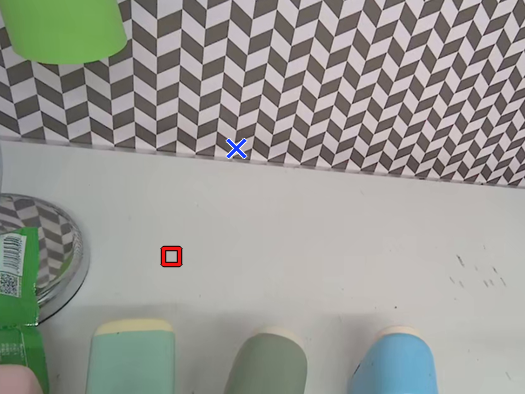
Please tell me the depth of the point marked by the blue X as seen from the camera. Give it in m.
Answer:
0.613m
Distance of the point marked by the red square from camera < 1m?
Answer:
yes
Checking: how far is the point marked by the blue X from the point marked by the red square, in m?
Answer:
0.197m
